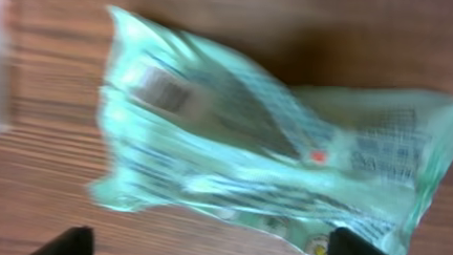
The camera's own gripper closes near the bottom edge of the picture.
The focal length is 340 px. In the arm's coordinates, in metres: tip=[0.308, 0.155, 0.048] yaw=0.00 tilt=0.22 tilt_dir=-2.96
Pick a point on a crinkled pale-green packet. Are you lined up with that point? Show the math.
Crinkled pale-green packet: pixel (302, 161)
Spot straight below the gripper: (233, 164)
Gap right in the image ≈ 0.026 m
Gap up in the image ≈ 0.004 m
Image right, in the arm's axes = (cos(yaw), sin(yaw)) = (cos(0.00), sin(0.00)) = (1.000, 0.000)
Image up, in the arm's axes = (-sin(yaw), cos(yaw)) = (0.000, 1.000)
Move = gap right × image right + gap up × image up = 0.026 × (1.000, 0.000) + 0.004 × (0.000, 1.000) = (0.026, 0.004) m
Target = tip + move = (0.308, 0.155) + (0.026, 0.004) = (0.334, 0.159) m
Length of the move = √(0.026² + 0.004²) = 0.026 m
Lined up (within 0.02 m)? 0.026 ≥ 0.02, so no
